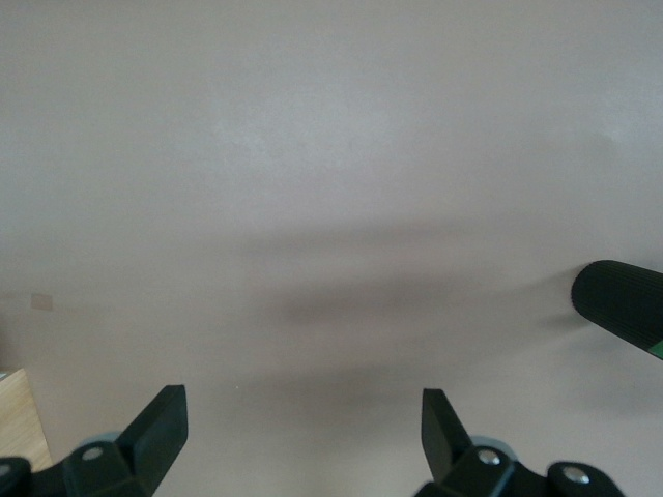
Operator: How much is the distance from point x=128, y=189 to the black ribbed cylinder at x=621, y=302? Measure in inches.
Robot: 25.7 inches.
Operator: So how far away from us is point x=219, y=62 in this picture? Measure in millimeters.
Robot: 515 millimeters.
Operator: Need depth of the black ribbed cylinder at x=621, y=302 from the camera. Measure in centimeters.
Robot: 49.4 centimeters.
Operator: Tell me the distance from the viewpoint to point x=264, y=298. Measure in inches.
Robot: 22.6 inches.
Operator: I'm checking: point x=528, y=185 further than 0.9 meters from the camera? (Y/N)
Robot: N.
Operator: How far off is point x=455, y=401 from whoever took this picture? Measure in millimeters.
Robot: 612 millimeters.
